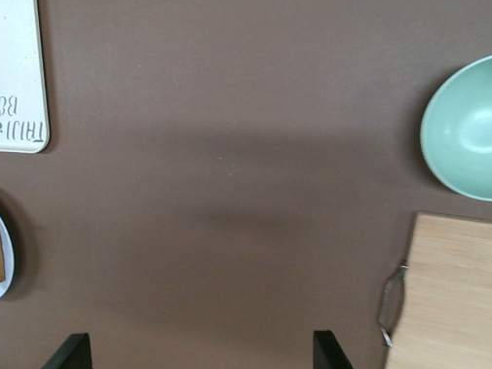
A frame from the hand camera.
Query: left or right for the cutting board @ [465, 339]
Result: right
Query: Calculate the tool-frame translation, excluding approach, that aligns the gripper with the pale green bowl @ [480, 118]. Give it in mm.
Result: 265 mm right and 117 mm up
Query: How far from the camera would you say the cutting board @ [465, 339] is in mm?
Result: approx. 427 mm
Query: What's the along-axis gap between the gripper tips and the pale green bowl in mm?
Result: approx. 222 mm
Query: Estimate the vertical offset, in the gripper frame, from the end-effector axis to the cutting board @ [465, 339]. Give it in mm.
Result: 129 mm down
